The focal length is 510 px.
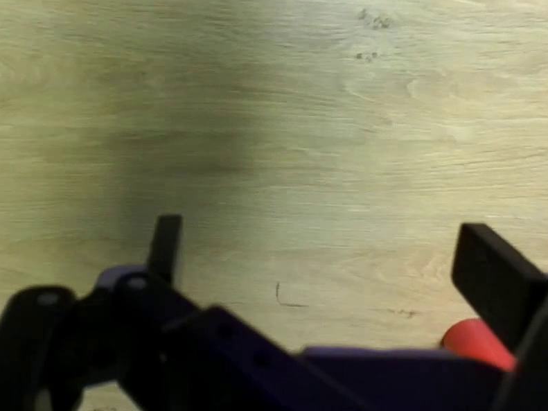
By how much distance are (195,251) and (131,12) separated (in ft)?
0.700

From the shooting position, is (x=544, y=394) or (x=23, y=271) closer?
(x=544, y=394)

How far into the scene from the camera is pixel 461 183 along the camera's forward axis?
0.458 meters

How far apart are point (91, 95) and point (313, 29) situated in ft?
0.591

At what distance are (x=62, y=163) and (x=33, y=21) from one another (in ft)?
0.380

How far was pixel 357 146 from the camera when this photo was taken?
1.418 ft

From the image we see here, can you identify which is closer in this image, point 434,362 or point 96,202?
point 434,362

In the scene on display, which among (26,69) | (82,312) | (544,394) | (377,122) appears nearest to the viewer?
(544,394)

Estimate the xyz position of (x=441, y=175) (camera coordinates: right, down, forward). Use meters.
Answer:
(0.141, -0.026, 0.453)

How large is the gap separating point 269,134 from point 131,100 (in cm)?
11.5

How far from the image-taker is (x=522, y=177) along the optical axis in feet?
1.512

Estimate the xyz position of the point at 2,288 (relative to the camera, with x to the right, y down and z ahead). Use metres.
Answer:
(-0.259, 0.080, 0.461)

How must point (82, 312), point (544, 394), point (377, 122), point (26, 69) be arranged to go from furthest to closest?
1. point (377, 122)
2. point (26, 69)
3. point (82, 312)
4. point (544, 394)

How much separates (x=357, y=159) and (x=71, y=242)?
10.36 inches

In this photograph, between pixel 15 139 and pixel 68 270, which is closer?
pixel 15 139

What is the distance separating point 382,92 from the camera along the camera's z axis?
41.4 centimetres

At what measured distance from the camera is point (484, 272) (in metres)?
0.151

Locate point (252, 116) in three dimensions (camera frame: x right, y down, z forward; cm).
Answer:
(-1.8, -7.3, 41.1)

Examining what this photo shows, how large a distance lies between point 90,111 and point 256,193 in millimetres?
156

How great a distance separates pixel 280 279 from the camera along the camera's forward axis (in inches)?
19.07

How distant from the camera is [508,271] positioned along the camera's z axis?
139 mm

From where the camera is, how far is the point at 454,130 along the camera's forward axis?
17.12 inches

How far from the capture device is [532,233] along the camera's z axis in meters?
0.487
